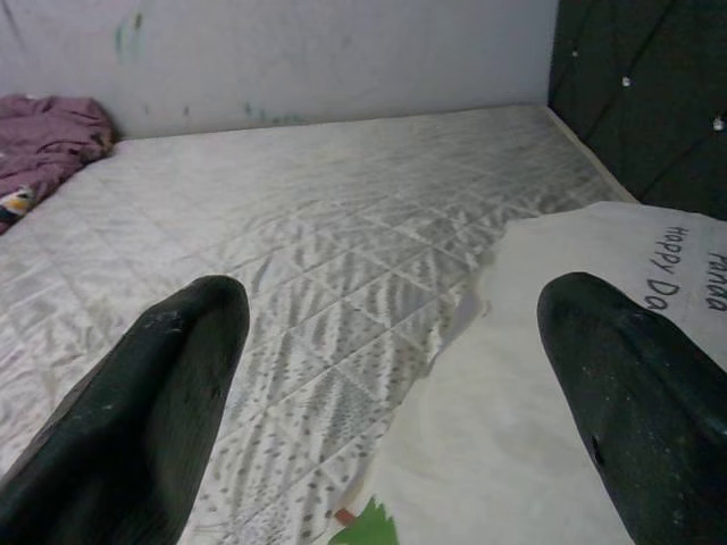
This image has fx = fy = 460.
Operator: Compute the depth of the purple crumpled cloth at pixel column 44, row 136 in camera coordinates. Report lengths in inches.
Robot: 47.0 in
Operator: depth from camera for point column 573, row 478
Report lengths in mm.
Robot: 264 mm
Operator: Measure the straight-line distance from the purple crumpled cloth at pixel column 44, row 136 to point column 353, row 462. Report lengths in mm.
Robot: 1228 mm
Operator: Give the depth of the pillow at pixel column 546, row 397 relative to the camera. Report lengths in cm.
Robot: 31.1 cm
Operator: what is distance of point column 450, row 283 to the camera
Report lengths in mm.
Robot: 674 mm
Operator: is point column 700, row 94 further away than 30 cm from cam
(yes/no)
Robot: yes
